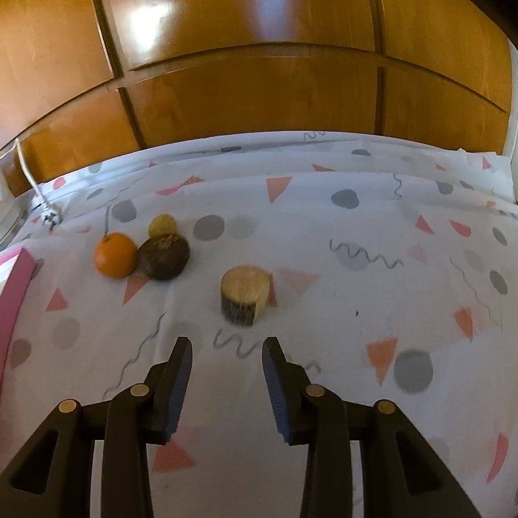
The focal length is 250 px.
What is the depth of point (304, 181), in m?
0.214
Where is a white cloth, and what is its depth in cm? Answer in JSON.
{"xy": [312, 223], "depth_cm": 20.8}
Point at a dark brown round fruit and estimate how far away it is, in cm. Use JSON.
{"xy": [163, 257], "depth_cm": 18.3}
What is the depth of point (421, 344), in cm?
12.1
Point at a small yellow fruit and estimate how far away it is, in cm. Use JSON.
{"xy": [162, 225], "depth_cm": 21.3}
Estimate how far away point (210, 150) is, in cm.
32.8
